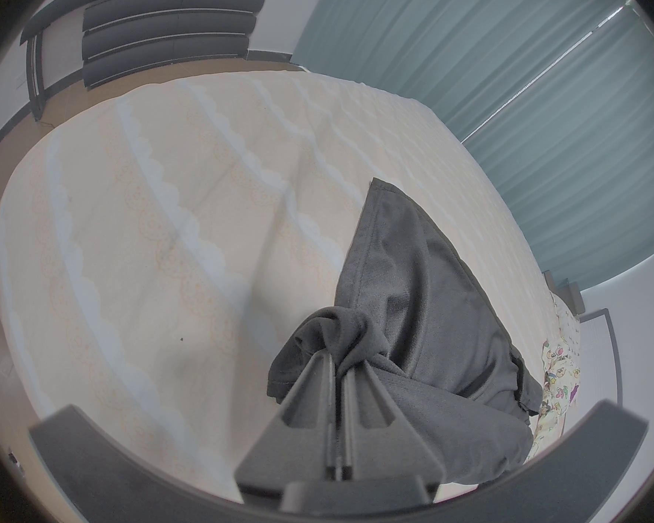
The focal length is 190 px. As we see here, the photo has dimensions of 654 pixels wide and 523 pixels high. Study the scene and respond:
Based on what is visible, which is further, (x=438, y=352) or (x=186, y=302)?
(x=438, y=352)

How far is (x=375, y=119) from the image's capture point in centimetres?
31.2

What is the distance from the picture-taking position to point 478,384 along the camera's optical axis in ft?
0.514

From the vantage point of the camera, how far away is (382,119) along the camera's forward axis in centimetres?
33.1

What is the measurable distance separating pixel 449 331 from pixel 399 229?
12.0cm

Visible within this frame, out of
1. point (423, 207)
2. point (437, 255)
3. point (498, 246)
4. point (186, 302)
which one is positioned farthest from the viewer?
point (498, 246)

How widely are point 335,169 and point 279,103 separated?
12.4cm

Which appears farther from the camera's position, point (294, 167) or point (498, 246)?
point (498, 246)

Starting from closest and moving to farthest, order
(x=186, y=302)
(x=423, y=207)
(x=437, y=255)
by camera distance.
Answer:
(x=186, y=302) → (x=437, y=255) → (x=423, y=207)

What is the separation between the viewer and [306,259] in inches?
5.37

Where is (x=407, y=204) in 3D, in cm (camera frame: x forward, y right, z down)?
(20.0, 9.0, -6.4)

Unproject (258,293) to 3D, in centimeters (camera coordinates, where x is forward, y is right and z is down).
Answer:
(11.3, -4.2, 1.9)

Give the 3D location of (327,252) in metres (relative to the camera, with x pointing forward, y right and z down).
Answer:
(0.147, 0.001, -0.007)

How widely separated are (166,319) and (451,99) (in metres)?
1.626

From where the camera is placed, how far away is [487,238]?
356mm

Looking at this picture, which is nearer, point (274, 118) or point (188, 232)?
point (188, 232)

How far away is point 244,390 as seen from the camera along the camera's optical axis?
3.48 inches

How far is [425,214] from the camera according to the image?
0.712 ft

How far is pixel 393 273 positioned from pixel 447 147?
2.215 ft

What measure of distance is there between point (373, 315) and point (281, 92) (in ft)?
0.979

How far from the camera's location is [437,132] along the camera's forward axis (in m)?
0.579

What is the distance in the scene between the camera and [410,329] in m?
0.146

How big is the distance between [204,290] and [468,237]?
38.4 centimetres
